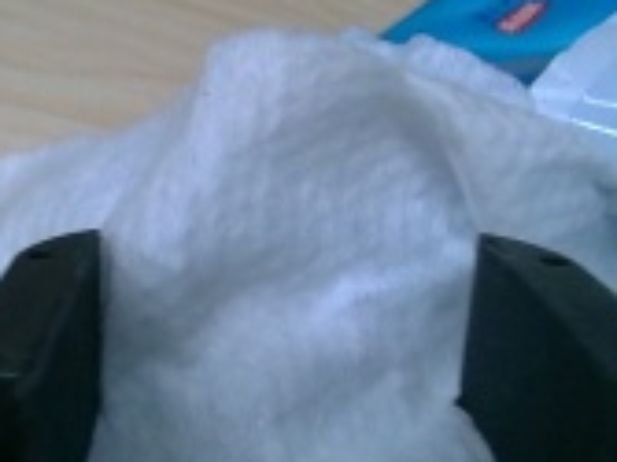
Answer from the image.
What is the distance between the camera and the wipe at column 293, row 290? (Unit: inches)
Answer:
3.7 inches
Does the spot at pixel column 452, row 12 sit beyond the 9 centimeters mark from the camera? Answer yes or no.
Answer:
Yes
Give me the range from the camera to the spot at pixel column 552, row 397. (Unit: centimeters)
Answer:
7.8 centimeters
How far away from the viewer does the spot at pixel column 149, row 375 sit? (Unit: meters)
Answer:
0.092 meters
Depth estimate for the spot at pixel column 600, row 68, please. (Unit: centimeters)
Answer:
13.0 centimeters
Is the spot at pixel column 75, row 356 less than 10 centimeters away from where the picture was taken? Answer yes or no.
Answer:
Yes
